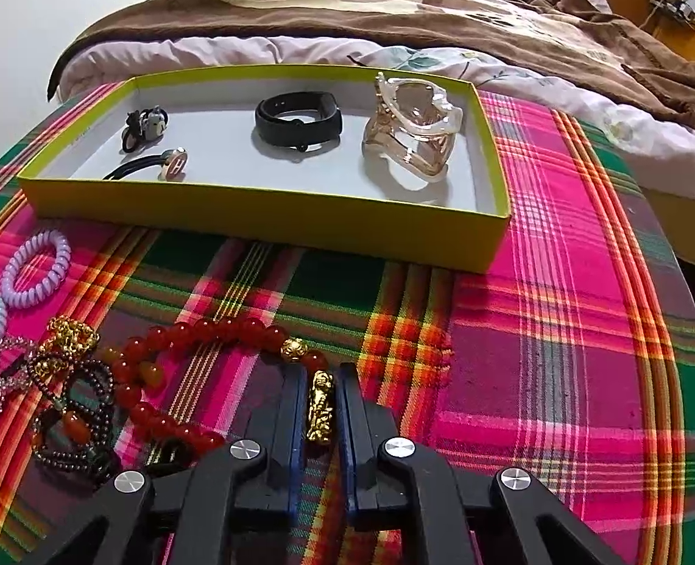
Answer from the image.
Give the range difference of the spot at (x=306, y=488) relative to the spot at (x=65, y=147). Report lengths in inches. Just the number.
-3.7

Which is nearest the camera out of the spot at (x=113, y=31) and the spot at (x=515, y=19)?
spot at (x=113, y=31)

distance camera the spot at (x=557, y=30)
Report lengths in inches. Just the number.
36.6

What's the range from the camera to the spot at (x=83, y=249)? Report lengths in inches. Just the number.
6.6

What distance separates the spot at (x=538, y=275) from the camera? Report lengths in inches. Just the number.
6.5

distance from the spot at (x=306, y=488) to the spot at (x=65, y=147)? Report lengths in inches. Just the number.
10.6

